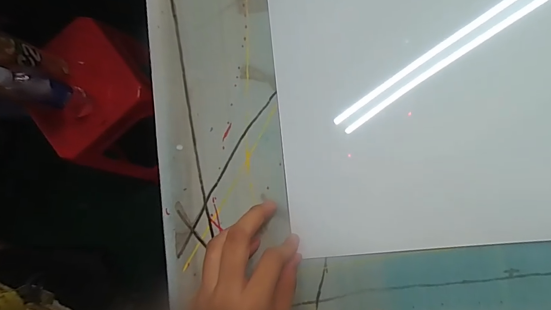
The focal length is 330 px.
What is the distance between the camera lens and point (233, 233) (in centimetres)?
24.4

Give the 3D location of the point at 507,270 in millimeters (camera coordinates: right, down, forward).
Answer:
(191, 95, 258)

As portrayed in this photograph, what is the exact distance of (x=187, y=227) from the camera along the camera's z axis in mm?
307

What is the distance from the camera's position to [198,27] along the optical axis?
0.323 meters

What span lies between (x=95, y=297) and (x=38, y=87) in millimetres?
819

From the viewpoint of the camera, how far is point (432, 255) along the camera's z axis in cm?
27.1

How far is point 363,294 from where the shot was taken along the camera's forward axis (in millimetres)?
278

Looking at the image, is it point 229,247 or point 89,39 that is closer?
point 229,247

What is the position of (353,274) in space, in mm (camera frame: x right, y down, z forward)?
(69, 105, 282)

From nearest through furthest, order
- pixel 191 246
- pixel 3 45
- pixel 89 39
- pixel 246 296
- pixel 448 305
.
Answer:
pixel 246 296
pixel 448 305
pixel 191 246
pixel 3 45
pixel 89 39

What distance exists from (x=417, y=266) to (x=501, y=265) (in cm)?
6.6

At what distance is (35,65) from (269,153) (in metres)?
0.656

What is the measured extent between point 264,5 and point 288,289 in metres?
0.255

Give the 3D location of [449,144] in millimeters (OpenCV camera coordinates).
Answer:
(160, -9, 296)

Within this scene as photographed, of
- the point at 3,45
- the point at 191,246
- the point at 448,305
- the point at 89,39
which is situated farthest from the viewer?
the point at 89,39

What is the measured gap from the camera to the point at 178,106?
12.50 inches

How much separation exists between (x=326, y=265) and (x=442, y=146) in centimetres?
15.3

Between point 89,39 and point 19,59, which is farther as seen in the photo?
point 89,39

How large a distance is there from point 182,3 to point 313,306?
30.8cm

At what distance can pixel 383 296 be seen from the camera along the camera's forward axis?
0.902 ft

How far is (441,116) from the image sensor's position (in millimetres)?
296

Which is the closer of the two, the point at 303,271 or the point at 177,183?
the point at 303,271

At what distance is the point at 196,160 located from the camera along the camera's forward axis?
1.030 feet
